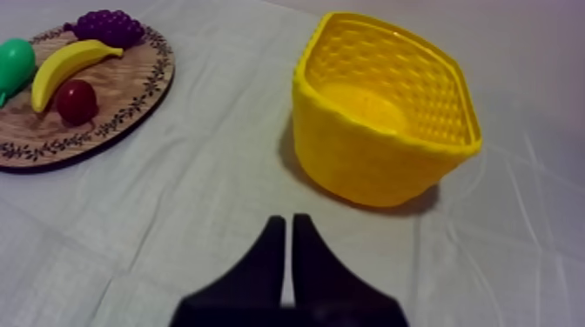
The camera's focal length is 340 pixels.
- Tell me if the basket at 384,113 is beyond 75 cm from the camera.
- No.
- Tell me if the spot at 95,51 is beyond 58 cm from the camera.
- No.
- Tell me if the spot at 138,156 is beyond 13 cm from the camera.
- Yes.
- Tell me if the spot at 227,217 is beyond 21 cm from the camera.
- Yes.
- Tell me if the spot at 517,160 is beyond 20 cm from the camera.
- Yes.
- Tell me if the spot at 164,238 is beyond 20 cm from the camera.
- Yes.
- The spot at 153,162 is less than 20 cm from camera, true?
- No.
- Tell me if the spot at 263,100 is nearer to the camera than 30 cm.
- No.
